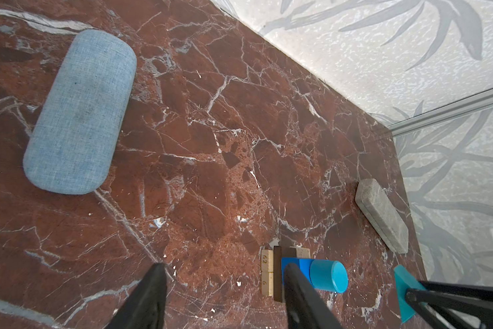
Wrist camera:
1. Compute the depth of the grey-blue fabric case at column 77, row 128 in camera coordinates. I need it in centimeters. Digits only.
19
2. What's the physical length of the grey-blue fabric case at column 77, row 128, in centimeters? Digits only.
16
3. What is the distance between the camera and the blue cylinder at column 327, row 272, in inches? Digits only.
10
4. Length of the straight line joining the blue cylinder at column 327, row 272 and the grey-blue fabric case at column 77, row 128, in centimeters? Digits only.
28
